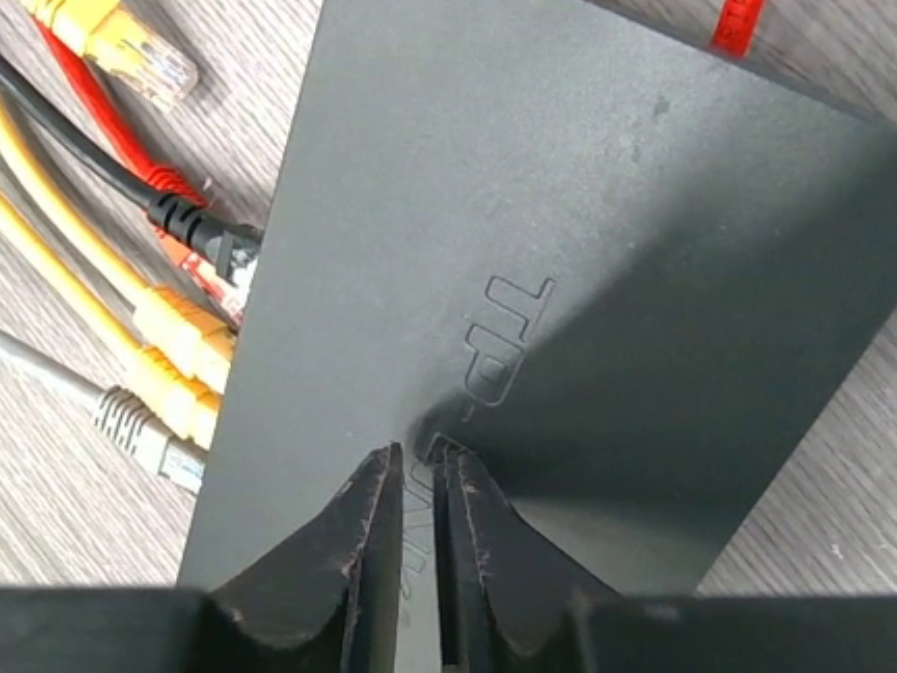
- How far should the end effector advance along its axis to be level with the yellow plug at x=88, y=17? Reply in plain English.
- Still 3.5in.
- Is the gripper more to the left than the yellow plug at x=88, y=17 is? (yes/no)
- no
